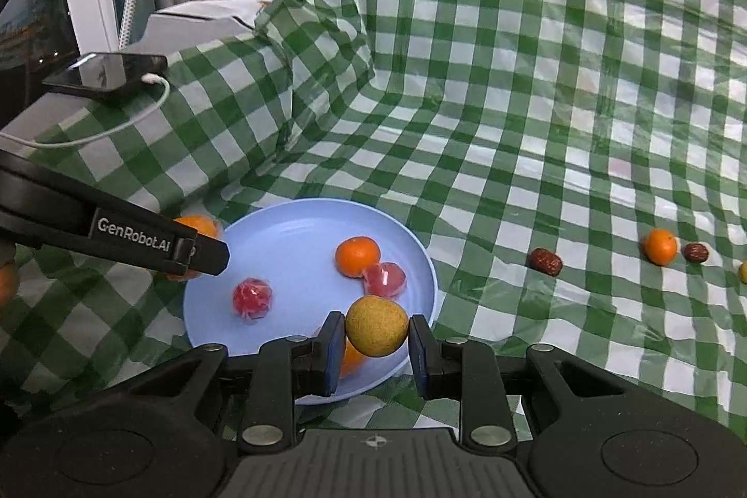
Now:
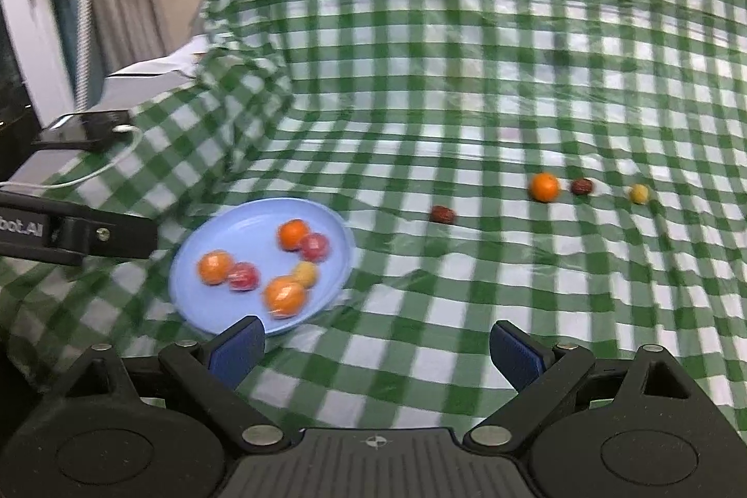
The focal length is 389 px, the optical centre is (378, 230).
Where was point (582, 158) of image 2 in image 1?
[695, 215]
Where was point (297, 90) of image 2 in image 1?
[378, 65]
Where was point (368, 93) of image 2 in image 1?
[463, 84]
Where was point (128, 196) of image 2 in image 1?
[145, 168]
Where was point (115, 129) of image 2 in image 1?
[144, 78]
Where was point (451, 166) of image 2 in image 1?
[556, 195]
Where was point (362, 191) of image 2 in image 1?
[448, 208]
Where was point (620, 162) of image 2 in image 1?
[730, 228]
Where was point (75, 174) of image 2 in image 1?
[79, 132]
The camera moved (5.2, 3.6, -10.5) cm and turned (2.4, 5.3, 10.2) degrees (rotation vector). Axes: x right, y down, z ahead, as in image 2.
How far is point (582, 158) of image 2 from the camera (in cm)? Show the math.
Match in image 1: (695, 215)
Lens distortion: too large to triangulate
Depth ≈ 50.1 cm
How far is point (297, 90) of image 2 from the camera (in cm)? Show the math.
Match in image 1: (378, 65)
Lens distortion: too large to triangulate
Depth ≈ 65.8 cm
